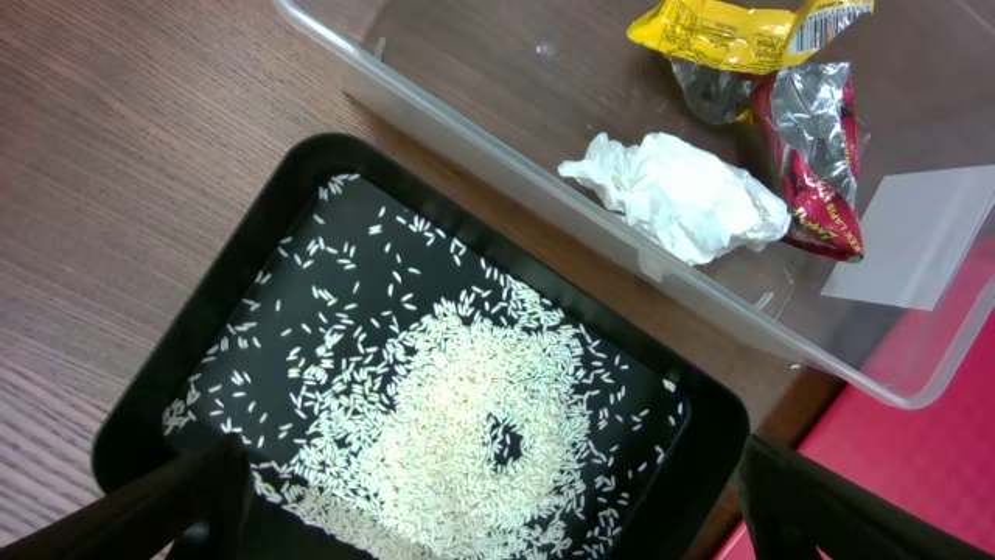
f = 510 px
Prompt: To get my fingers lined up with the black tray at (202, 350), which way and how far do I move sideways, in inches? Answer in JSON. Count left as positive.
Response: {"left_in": 5.7}

